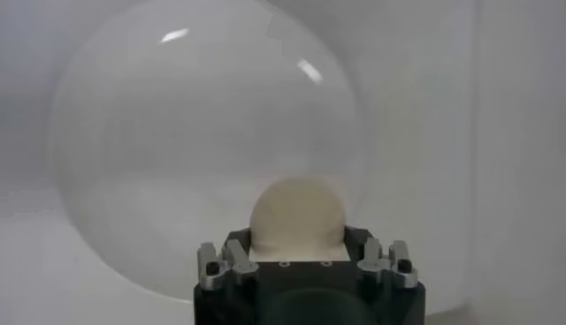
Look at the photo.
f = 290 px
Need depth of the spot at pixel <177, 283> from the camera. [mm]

About 298 mm.

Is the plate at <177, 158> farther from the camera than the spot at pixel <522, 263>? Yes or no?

No.

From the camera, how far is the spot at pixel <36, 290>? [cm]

About 27.9 cm.

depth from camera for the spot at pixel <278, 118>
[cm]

About 33.4 cm.

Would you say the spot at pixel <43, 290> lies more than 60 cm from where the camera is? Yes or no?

No.

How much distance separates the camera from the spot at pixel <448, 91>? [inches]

About 16.2 in.

